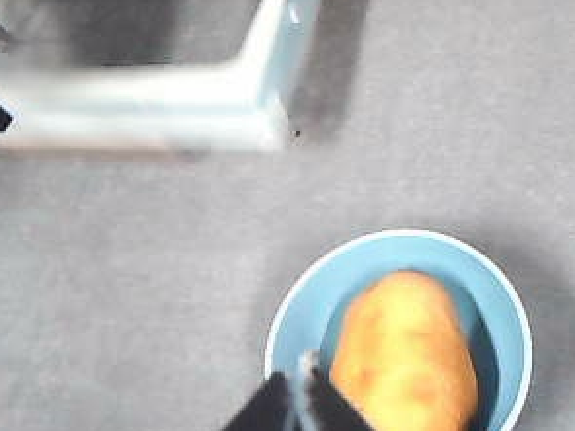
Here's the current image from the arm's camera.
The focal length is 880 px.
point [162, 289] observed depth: 511 mm.
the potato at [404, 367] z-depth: 375 mm.
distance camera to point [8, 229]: 573 mm.
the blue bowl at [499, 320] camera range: 394 mm.
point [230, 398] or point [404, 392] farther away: Point [230, 398].
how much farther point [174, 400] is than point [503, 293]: 96 mm.
